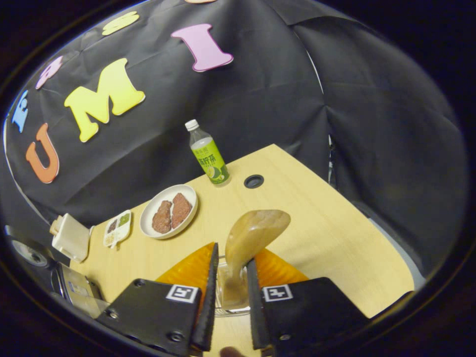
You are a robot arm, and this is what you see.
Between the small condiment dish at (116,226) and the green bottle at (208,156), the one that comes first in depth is the green bottle.
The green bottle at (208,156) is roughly 61 millimetres across.
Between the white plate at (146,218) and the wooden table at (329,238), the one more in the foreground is the wooden table.
